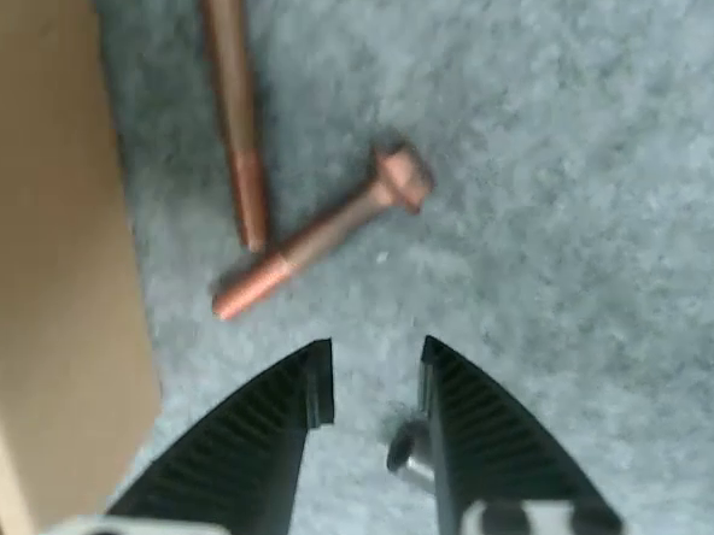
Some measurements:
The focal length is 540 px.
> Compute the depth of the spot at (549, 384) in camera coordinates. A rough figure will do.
about 17 cm
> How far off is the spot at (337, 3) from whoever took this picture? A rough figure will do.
about 13 cm
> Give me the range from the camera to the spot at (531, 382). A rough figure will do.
about 17 cm
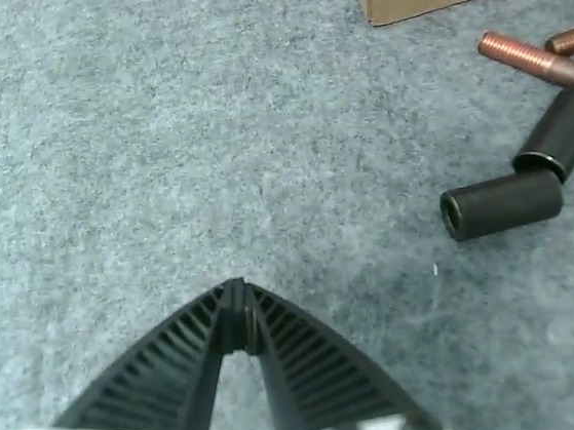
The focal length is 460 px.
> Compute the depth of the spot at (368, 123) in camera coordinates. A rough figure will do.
about 19 cm
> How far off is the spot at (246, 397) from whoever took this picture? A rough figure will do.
about 15 cm
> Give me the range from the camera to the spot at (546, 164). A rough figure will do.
about 16 cm
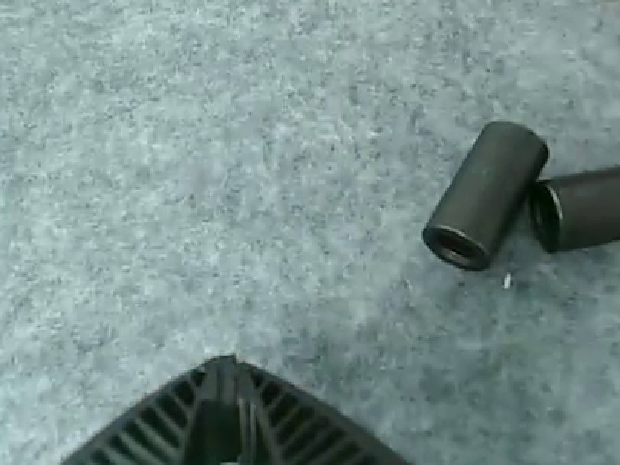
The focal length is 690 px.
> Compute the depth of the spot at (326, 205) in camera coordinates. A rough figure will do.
about 18 cm
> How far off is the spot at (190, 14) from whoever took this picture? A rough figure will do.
about 21 cm
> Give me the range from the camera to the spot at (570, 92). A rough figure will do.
about 19 cm
